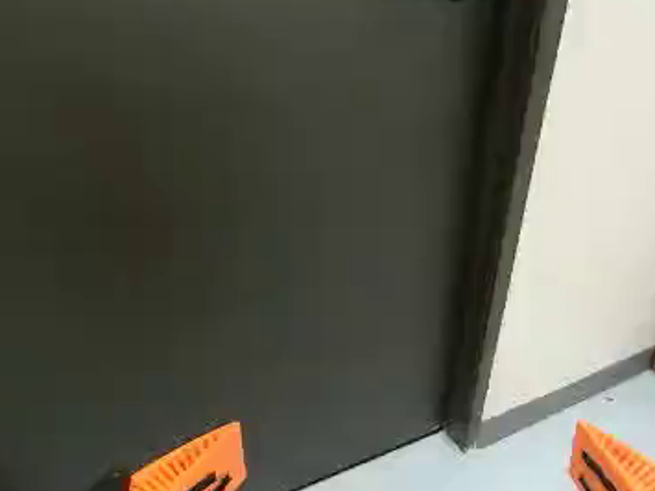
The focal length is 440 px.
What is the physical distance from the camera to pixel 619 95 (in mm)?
697

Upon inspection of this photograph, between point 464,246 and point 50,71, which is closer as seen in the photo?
point 50,71

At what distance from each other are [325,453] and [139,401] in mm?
424

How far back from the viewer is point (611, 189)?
0.790 metres

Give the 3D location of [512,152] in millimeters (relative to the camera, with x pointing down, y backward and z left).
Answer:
(-144, -688, -287)

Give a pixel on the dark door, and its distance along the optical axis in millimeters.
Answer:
(139, 185), 640 millimeters

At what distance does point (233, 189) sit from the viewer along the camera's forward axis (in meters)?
0.671

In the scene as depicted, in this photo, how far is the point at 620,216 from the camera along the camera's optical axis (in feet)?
2.728

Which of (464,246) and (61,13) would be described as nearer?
(61,13)

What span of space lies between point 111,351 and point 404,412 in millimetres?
632

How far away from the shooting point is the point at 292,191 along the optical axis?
694 millimetres

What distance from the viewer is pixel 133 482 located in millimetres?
136

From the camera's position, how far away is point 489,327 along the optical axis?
84.2 centimetres

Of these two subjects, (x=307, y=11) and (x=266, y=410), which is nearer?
(x=307, y=11)

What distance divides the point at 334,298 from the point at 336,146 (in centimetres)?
26.1

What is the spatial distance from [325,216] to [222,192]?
15.6 centimetres

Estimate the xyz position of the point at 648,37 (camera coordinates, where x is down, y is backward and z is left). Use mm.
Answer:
(-316, -669, -487)

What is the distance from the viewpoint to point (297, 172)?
2.241 feet
